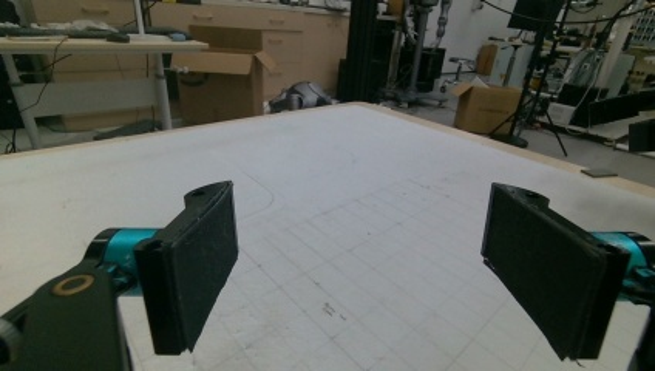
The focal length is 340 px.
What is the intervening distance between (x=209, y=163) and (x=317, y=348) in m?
0.250

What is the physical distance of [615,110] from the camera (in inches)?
12.91

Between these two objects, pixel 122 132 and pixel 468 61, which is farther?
pixel 468 61

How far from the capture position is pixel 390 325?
18.5 cm

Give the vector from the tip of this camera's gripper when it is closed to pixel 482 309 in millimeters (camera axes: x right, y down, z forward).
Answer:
(83, 67, 86)

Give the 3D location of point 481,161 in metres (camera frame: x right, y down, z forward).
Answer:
(0.193, -0.030, 0.421)

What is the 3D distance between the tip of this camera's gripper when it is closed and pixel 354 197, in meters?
0.201

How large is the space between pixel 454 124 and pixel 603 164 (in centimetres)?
105.2

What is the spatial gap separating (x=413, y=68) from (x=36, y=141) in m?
3.212

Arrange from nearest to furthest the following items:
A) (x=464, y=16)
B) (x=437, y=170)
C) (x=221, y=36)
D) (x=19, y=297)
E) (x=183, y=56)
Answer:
1. (x=19, y=297)
2. (x=437, y=170)
3. (x=183, y=56)
4. (x=221, y=36)
5. (x=464, y=16)

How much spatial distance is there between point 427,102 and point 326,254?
3634 mm

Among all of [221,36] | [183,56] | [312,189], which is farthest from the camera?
[221,36]

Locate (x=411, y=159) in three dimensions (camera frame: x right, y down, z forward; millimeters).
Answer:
(102, -31, 407)

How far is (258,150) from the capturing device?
399 millimetres

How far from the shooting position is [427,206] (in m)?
0.308

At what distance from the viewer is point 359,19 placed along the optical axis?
1614 millimetres

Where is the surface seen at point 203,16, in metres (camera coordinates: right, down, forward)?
(-0.861, -1.168, 2.301)

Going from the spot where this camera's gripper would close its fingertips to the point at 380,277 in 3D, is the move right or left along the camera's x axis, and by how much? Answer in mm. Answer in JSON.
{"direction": "right", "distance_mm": 25}

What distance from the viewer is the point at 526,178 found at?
382 mm

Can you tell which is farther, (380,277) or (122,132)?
(122,132)

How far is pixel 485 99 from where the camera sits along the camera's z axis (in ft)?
8.502

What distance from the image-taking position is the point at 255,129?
1.533ft

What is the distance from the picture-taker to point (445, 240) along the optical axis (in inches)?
10.30

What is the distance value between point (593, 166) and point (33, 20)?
3.337 metres

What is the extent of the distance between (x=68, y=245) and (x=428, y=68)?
4097mm

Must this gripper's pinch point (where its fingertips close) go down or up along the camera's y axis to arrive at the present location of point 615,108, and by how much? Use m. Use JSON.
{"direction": "up", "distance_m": 0.083}

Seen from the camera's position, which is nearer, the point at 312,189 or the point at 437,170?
the point at 312,189
